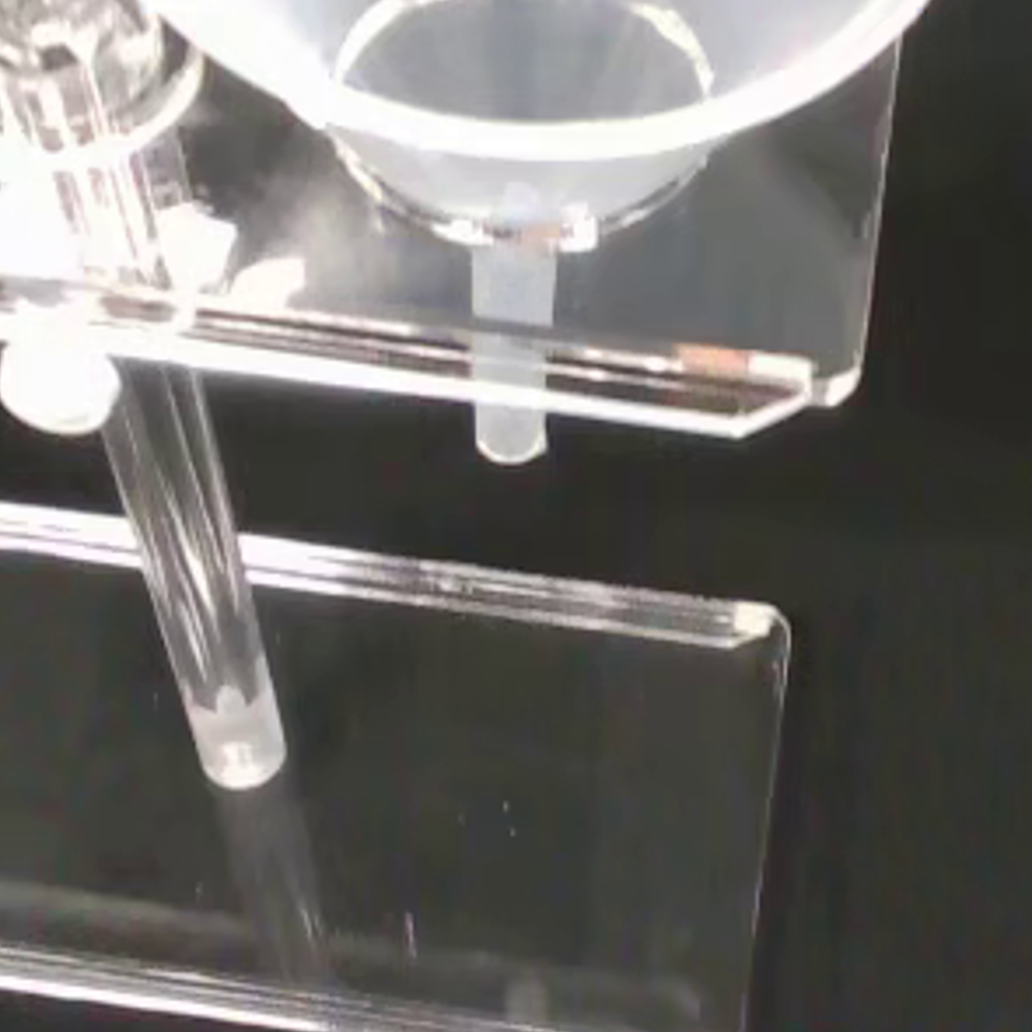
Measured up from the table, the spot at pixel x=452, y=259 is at 18.4 centimetres.
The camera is 36.3 centimetres above the table.
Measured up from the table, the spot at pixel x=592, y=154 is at 21.5 centimetres.
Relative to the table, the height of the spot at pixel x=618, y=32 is 19.0 centimetres.
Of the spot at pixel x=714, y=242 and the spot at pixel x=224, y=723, the spot at pixel x=224, y=723 is lower.
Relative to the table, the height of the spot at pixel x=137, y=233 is 18.2 centimetres.
